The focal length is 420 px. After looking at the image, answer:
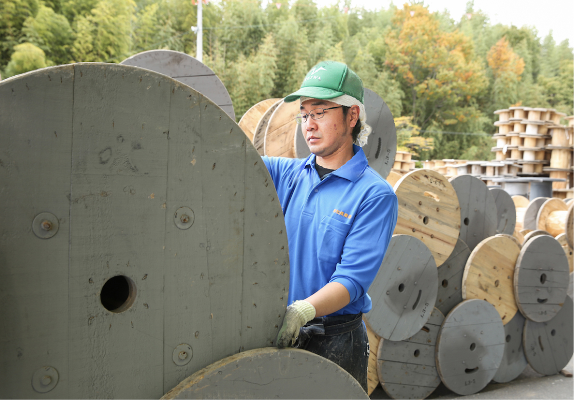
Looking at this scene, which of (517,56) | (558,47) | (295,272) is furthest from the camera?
(558,47)

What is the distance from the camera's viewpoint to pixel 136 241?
85 cm

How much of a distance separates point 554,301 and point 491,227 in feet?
3.24

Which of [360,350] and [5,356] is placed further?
[360,350]

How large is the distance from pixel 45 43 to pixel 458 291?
41.3ft

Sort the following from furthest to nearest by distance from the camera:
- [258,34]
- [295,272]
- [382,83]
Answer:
[382,83] > [258,34] > [295,272]

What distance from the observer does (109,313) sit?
84 centimetres

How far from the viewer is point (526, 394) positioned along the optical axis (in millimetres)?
3744

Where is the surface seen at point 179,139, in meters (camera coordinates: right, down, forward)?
(-0.23, -0.13, 0.88)

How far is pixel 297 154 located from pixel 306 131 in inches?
54.2

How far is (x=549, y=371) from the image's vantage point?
13.6ft

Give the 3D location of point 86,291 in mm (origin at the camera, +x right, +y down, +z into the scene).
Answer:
(-391, 178, 816)

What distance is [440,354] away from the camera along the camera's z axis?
11.2 feet

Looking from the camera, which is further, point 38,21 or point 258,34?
point 258,34

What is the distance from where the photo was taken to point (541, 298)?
3936 millimetres

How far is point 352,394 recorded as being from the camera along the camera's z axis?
107cm

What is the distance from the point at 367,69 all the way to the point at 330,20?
4.14 m

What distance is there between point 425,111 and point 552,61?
534 inches

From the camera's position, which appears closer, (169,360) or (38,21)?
(169,360)

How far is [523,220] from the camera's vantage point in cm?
598

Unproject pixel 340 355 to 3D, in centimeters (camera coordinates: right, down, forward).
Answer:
(18, 54, 145)

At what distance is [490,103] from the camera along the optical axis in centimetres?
2906

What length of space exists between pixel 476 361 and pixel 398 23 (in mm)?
27978
